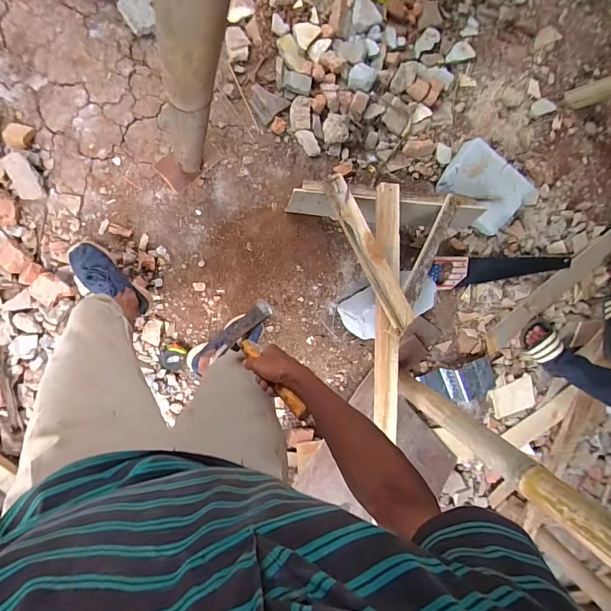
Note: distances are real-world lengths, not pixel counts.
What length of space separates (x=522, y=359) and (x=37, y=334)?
5.468 feet

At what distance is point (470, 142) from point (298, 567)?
136.0cm

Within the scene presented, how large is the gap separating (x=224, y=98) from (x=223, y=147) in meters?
0.151

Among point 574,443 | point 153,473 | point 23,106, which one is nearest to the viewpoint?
point 153,473

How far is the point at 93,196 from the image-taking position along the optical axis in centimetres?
116.9

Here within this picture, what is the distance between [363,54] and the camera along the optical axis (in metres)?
1.239

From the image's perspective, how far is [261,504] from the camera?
27.7cm

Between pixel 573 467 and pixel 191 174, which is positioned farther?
pixel 573 467

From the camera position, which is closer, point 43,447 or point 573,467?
point 43,447

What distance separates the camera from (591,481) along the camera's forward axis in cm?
168.2

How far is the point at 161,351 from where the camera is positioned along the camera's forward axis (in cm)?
128.6

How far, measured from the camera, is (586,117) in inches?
51.35

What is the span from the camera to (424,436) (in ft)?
4.663

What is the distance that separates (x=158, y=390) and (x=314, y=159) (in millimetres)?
921

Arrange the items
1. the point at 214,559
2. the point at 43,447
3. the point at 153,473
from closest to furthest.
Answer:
1. the point at 214,559
2. the point at 153,473
3. the point at 43,447

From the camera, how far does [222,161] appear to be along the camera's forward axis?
1.196 meters

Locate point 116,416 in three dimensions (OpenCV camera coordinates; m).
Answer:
(-0.271, 0.158, 0.555)

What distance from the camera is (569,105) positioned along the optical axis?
1.301 meters

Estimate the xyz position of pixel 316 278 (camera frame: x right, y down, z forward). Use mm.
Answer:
(33, -90, 1286)

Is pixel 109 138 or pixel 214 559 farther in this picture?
pixel 109 138

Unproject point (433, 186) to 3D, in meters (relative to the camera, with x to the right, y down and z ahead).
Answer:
(0.431, -0.404, 1.318)

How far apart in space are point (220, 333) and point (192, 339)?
3.84 inches

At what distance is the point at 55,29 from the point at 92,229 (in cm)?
55.3
